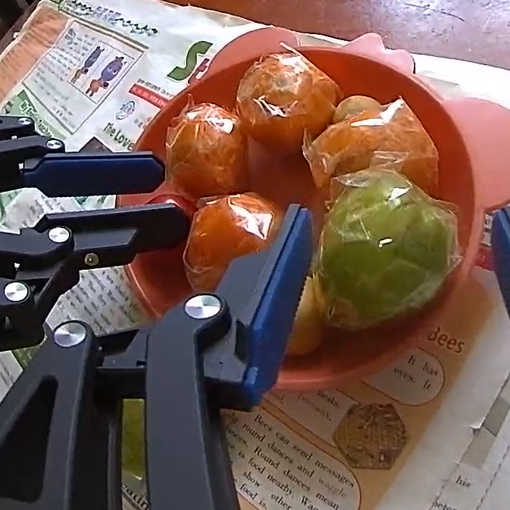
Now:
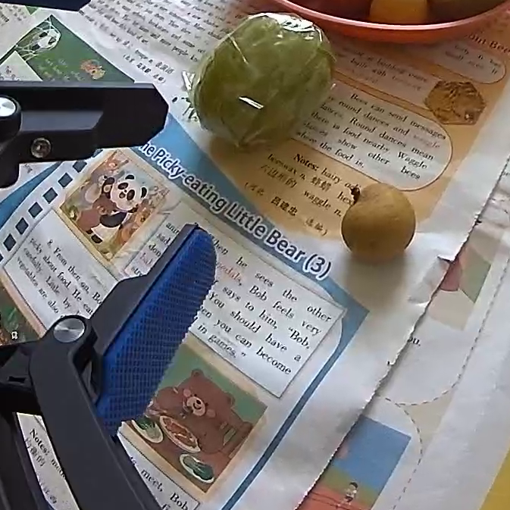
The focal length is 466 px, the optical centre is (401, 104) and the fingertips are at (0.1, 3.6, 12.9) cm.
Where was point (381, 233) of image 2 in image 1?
out of view
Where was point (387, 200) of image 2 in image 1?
out of view
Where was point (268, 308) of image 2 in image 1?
out of view
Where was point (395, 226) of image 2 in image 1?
out of view
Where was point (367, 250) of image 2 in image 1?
out of view
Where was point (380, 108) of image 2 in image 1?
[284, 438]
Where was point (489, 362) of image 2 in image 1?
out of view
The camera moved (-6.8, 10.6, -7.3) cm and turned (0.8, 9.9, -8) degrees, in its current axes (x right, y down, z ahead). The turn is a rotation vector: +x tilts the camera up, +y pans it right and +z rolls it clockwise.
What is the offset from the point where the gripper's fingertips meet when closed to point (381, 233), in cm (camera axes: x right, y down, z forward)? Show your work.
In image 1: out of view, so can't triangulate
Depth ≈ 13.3 cm
Right of the camera = (x - centre x) · depth / focal length = (381 - 401) · 13.3 / 466 = -0.6 cm
Down from the camera = (y - centre y) · depth / focal length = (233 - 104) · 13.3 / 466 = 3.7 cm
From the fingertips = (right, down, depth) - fingertips = (-0.6, 3.7, 13.3) - (0.1, 3.6, 12.9) = (-0.7, 0.1, 0.4) cm
Between the fingers? yes
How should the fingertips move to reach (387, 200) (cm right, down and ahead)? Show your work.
In image 1: out of view, so can't triangulate
Depth ≈ 13.8 cm
Right of the camera = (x - centre x) · depth / focal length = (387 - 401) · 13.8 / 466 = -0.4 cm
Down from the camera = (y - centre y) · depth / focal length = (200 - 104) · 13.8 / 466 = 2.8 cm
From the fingertips = (right, down, depth) - fingertips = (-0.4, 2.8, 13.8) - (0.1, 3.6, 12.9) = (-0.5, -0.8, 0.9) cm
Between the fingers? maybe
